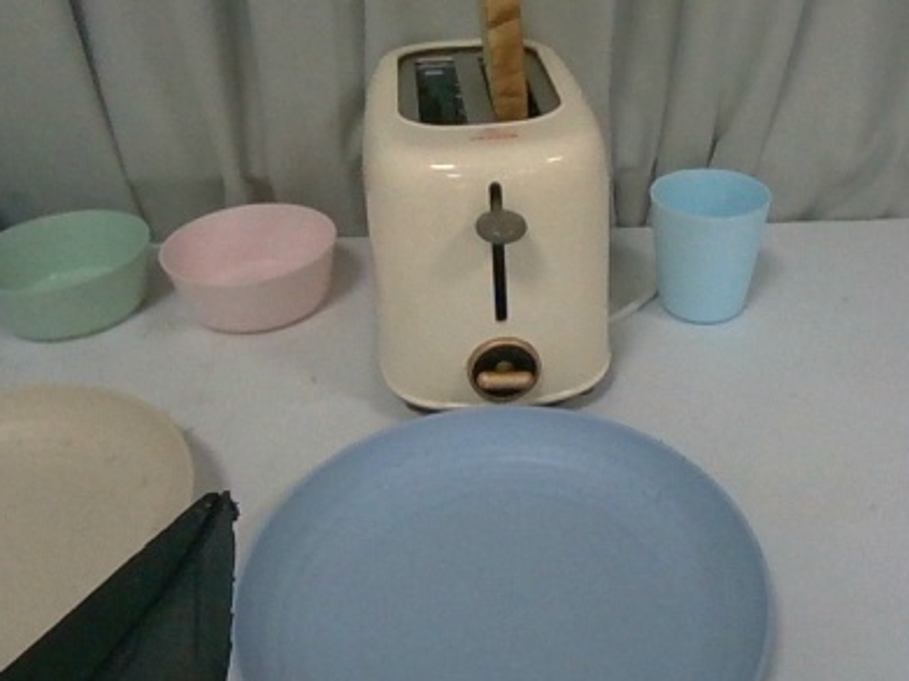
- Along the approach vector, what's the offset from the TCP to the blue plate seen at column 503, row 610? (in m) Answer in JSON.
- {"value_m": 0.207}
